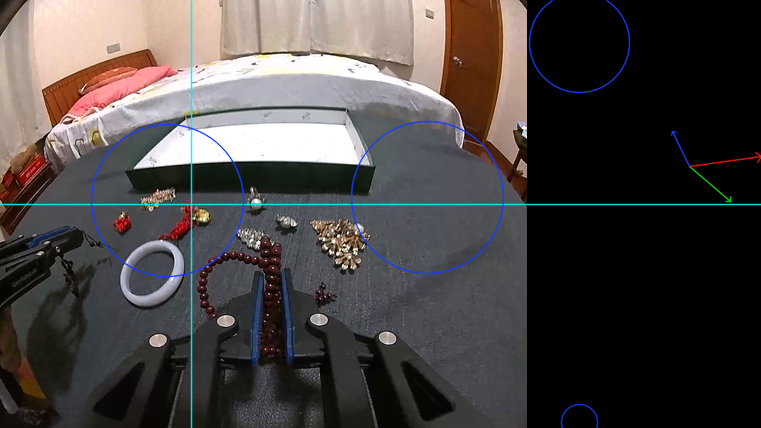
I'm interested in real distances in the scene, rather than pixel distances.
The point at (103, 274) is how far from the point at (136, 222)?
Around 0.079 m
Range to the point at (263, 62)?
Around 1.026 m
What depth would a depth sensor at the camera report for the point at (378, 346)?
Around 0.056 m
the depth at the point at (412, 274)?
Around 0.152 m
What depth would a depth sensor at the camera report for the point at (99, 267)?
Around 0.194 m
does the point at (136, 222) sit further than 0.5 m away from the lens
No
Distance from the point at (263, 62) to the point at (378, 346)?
Around 1.322 m
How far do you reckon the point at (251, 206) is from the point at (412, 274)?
Around 0.166 m
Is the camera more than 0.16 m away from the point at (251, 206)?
Yes
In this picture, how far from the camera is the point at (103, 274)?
Around 0.186 m
